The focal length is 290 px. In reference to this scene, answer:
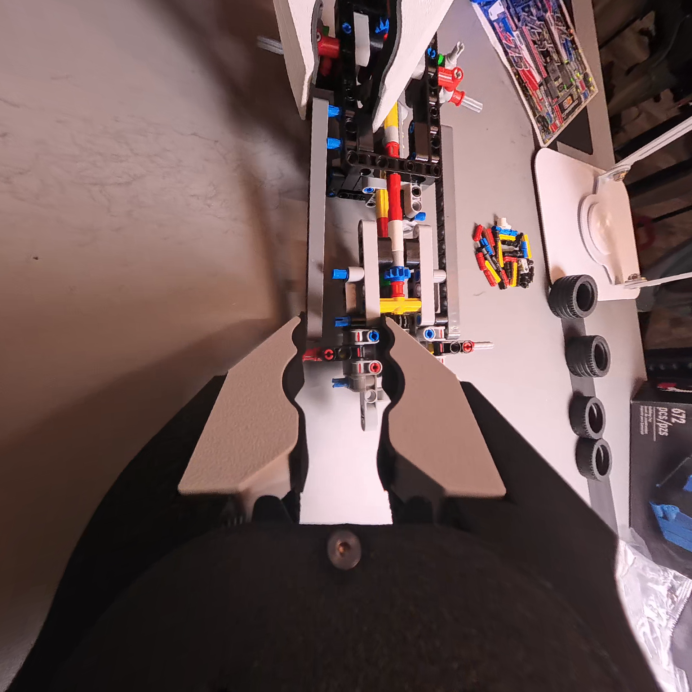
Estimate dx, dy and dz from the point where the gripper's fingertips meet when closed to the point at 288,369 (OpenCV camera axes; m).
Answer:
(-0.020, 0.023, -0.055)

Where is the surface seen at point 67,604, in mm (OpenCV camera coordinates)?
(-45, 42, 47)

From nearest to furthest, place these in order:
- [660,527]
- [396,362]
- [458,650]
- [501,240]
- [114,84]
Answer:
[458,650] < [396,362] < [114,84] < [501,240] < [660,527]

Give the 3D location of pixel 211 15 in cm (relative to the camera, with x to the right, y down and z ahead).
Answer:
(-7.6, -18.7, 16.4)

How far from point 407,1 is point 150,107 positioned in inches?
5.03

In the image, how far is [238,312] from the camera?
0.519 feet

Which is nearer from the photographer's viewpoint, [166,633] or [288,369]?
[166,633]

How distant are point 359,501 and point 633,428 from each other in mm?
388

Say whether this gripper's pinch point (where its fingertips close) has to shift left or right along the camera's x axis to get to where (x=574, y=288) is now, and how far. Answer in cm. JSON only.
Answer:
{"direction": "right", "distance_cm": 21.8}

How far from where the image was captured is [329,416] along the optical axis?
0.178 m

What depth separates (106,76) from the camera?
0.139 meters

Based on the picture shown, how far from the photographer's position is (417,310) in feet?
0.496

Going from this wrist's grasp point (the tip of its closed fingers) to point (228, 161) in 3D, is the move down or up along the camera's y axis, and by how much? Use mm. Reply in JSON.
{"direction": "up", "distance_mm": 89}

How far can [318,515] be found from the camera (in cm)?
17.0

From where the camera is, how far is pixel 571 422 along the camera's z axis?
0.298 metres

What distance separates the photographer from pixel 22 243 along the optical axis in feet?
0.396

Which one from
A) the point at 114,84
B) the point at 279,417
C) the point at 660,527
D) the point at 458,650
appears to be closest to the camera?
the point at 458,650

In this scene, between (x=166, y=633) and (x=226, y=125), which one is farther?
(x=226, y=125)

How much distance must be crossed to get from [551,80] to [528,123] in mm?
90

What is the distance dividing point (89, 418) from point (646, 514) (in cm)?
52.1

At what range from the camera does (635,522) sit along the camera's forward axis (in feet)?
1.102

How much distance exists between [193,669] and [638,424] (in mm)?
496

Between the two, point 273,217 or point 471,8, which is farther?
point 471,8

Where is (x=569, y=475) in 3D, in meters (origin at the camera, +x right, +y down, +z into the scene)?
(0.225, 0.130, 0.292)

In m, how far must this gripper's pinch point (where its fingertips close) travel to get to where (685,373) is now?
1.576

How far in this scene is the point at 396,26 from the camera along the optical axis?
118mm

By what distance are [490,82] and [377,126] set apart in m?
0.233
